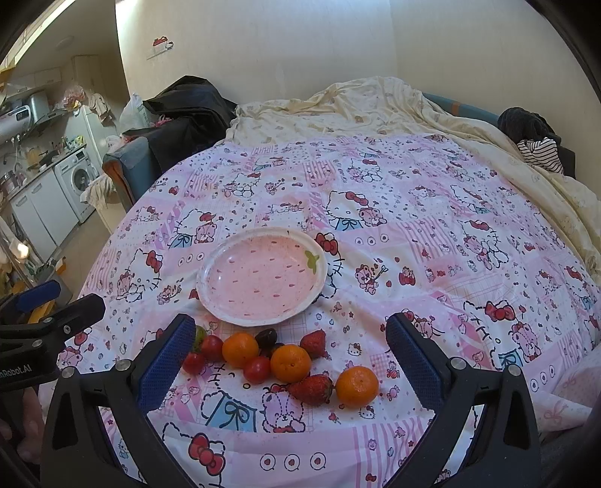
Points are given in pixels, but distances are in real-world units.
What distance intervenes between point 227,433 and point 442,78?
5.575ft

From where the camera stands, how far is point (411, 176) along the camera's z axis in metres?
0.520

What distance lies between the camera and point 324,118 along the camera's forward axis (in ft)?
3.659

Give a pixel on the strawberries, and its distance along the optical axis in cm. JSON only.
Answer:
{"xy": [312, 389], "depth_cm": 19.5}

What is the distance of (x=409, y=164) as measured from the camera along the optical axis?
57.6cm

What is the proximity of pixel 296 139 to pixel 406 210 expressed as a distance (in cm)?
64.7

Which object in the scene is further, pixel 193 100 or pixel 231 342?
pixel 193 100

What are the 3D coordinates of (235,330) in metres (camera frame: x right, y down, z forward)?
(-0.073, 0.107, 0.287)

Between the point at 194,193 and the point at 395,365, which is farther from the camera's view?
the point at 194,193

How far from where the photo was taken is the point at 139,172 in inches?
21.23

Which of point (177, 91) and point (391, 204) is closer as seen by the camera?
point (391, 204)

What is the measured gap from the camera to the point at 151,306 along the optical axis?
1.001ft

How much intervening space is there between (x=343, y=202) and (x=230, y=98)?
1.401 meters

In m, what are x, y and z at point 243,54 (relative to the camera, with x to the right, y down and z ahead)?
(-0.320, -1.312, 1.125)

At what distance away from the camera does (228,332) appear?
0.286 m

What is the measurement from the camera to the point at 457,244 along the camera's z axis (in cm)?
31.9

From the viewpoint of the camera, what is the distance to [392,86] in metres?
1.103

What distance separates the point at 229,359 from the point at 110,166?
588 millimetres

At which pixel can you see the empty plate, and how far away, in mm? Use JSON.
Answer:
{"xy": [210, 273], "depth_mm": 354}
